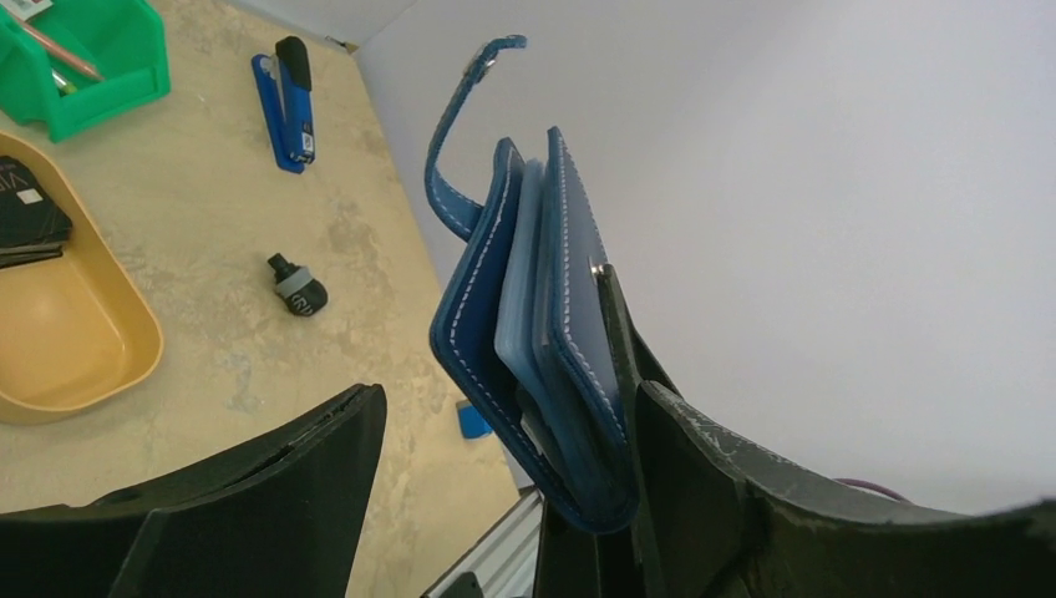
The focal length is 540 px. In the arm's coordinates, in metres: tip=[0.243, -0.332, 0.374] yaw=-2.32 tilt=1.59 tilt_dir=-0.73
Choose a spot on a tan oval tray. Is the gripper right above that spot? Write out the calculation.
Tan oval tray: at (79, 323)
Spot straight below the gripper: (508, 394)
Gap right in the image ≈ -0.045 m
Gap up in the image ≈ 0.166 m
Image right, in the arm's axes = (cos(yaw), sin(yaw)) = (cos(-2.32), sin(-2.32)) = (-0.681, -0.732)
Image up, in the arm's axes = (-sin(yaw), cos(yaw)) = (0.732, -0.681)
Move = gap right × image right + gap up × image up = -0.045 × (-0.681, -0.732) + 0.166 × (0.732, -0.681) = (0.152, -0.080) m
New position = tip + move = (0.243, -0.332) + (0.152, -0.080) = (0.395, -0.412) m
Length of the move = √(0.152² + (-0.080)²) = 0.172 m
Lined up (within 0.02 m)? 0.172 ≥ 0.02, so no
